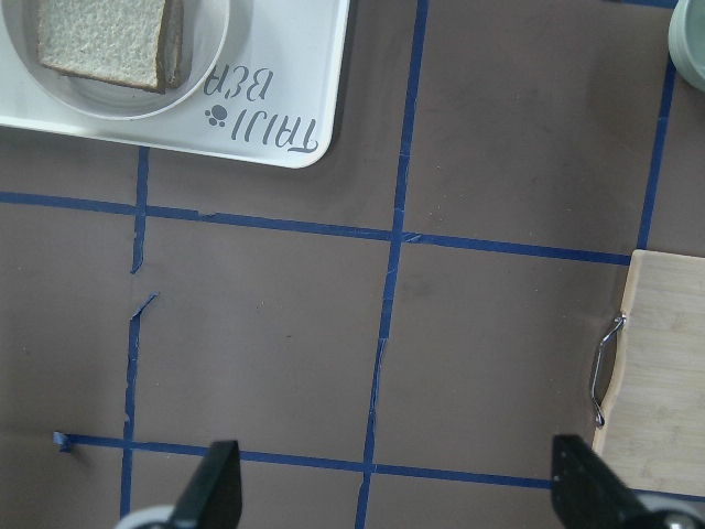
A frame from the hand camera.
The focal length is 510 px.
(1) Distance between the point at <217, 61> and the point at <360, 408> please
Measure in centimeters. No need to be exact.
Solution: approximately 36 cm
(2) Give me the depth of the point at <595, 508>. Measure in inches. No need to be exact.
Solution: approximately 5 in
